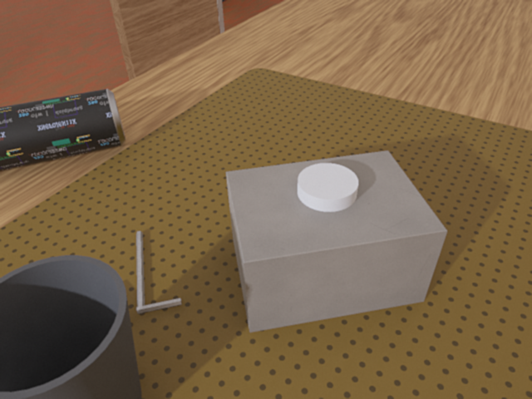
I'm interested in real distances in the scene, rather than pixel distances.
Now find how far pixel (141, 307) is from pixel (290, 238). 4.2 inches
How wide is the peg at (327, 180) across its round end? 1.4 inches
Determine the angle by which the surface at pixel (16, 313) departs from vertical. 8 degrees
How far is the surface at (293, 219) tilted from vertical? 90 degrees
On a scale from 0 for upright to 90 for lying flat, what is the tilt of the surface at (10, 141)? 19 degrees
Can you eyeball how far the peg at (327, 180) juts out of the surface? 0.3 inches
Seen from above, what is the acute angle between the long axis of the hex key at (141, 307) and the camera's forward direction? 12 degrees
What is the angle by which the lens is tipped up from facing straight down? 50 degrees
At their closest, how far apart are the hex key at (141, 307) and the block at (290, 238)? 1.5 inches
